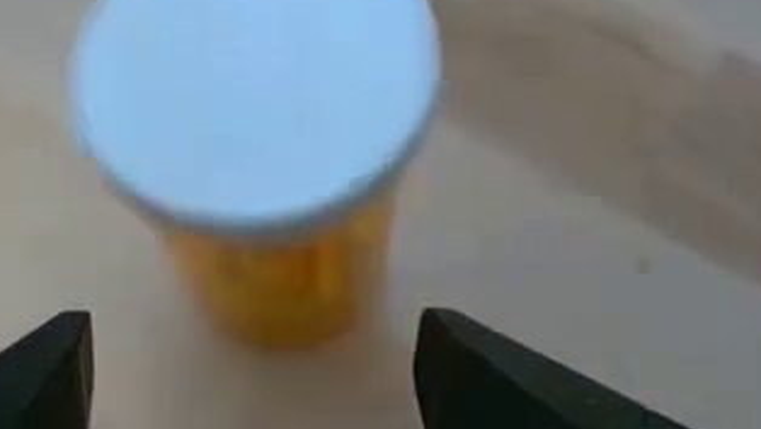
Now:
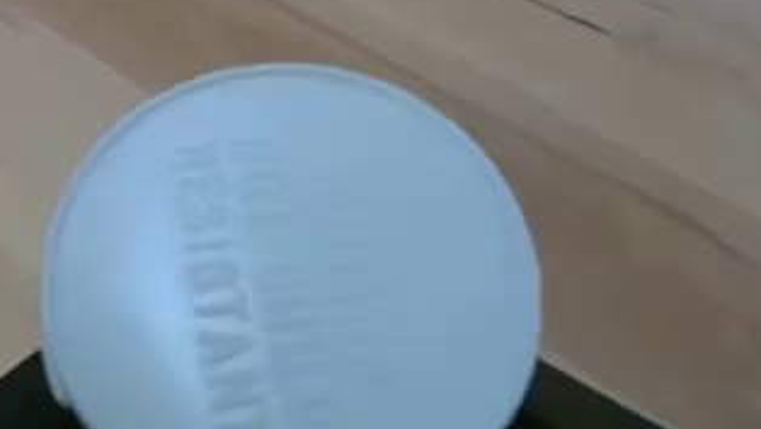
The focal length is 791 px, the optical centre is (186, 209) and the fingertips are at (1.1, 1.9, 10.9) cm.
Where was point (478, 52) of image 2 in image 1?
out of view
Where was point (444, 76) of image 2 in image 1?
out of view
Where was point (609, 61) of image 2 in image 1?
out of view
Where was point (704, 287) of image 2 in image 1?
[630, 87]
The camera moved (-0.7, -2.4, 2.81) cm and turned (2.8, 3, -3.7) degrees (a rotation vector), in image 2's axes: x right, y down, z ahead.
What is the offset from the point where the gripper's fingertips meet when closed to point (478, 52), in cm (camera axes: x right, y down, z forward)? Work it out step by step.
Same point in image 1: out of view, so can't triangulate
Depth by eye ≈ 16.2 cm
Right of the camera = (x − centre x) × depth / focal length = (478 − 186) × 16.2 / 791 = 6.0 cm
Down from the camera = (y − centre y) × depth / focal length = (52 − 209) × 16.2 / 791 = -3.2 cm
Offset = (right, down, depth) − fingertips = (6.0, -3.2, 16.2) − (1.1, 1.9, 10.9) = (4.9, -5.1, 5.3) cm
Between the fingers? no
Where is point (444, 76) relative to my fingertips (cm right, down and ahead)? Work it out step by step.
Same point in image 1: out of view, so can't triangulate
Depth by eye ≈ 16.0 cm
Right of the camera = (x − centre x) × depth / focal length = (444 − 186) × 16.0 / 791 = 5.2 cm
Down from the camera = (y − centre y) × depth / focal length = (76 − 209) × 16.0 / 791 = -2.7 cm
Offset = (right, down, depth) − fingertips = (5.2, -2.7, 16.0) − (1.1, 1.9, 10.9) = (4.1, -4.6, 5.1) cm
Between the fingers? no
